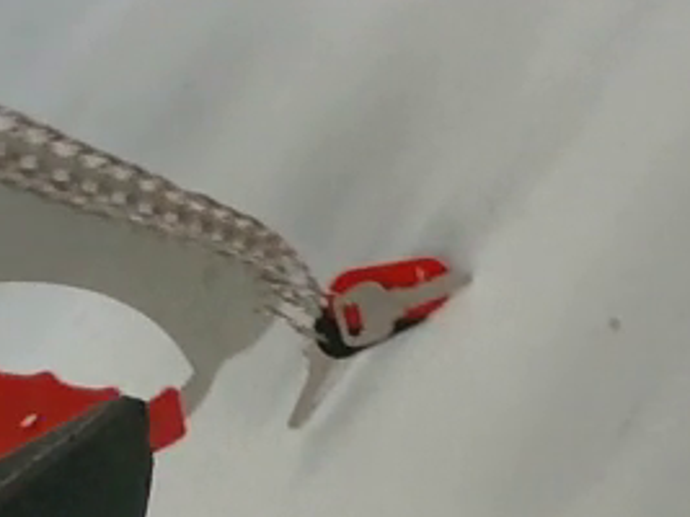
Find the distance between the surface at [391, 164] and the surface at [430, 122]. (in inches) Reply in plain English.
In the real scene, the surface at [391, 164] and the surface at [430, 122] are separated by 0.9 inches, point to point.

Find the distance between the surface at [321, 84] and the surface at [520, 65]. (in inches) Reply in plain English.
In the real scene, the surface at [321, 84] and the surface at [520, 65] are separated by 3.9 inches, point to point.

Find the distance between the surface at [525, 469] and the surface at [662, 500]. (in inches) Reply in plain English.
In the real scene, the surface at [525, 469] and the surface at [662, 500] are separated by 2.0 inches, point to point.

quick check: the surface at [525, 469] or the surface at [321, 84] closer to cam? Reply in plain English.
Of the surface at [525, 469] and the surface at [321, 84], the shallower in depth is the surface at [525, 469].

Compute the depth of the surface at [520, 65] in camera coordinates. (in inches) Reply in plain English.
The camera sees the surface at [520, 65] at a depth of 15.9 inches.

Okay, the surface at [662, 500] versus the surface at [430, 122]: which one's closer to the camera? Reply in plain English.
Between the surface at [662, 500] and the surface at [430, 122], the lens is nearest to the surface at [662, 500].

